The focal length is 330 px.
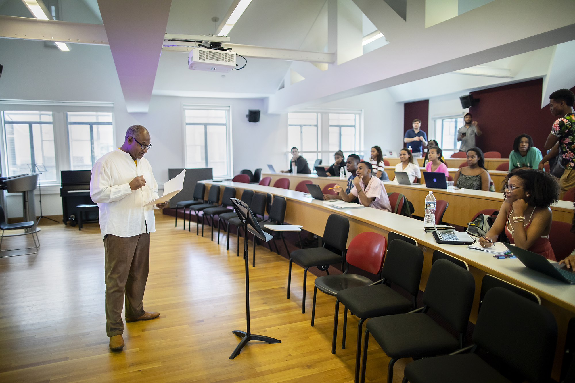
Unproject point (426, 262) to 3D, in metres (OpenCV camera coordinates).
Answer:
(1.00, 0.51, 2.40)

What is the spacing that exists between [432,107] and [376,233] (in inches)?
363

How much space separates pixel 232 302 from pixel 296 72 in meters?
6.71

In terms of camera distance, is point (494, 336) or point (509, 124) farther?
point (509, 124)

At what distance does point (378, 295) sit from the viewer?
2246 millimetres

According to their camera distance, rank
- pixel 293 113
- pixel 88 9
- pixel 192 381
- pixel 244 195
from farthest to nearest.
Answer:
pixel 293 113 → pixel 88 9 → pixel 244 195 → pixel 192 381

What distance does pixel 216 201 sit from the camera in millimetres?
6387

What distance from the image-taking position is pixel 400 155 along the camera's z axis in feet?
18.9

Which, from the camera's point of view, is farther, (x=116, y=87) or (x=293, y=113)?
(x=293, y=113)

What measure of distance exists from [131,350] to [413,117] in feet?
36.0

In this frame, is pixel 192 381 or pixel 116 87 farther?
pixel 116 87

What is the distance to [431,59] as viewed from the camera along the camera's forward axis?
4.37 metres

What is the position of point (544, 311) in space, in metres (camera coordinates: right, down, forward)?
(0.99, 0.47, 1.29)

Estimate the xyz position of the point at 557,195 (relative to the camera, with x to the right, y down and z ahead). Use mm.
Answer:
(1659, 26, 2043)

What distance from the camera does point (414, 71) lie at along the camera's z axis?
473 centimetres

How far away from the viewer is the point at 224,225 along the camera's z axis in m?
6.49

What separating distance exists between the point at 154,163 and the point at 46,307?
626 centimetres

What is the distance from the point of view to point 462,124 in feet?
32.3

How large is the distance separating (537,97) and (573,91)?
2.60 ft

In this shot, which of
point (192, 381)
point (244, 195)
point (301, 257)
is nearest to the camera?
point (192, 381)

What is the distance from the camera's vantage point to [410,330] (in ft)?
5.88

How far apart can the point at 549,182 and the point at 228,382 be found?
238cm

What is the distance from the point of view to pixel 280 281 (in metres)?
3.85
